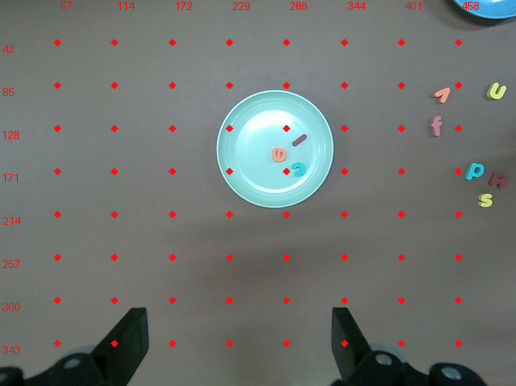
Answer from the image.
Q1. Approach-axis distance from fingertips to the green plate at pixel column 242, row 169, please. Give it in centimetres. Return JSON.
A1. {"result_cm": 39.6}

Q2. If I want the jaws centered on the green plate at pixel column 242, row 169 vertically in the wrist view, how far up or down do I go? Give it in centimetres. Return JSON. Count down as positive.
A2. {"down_cm": -7.6}

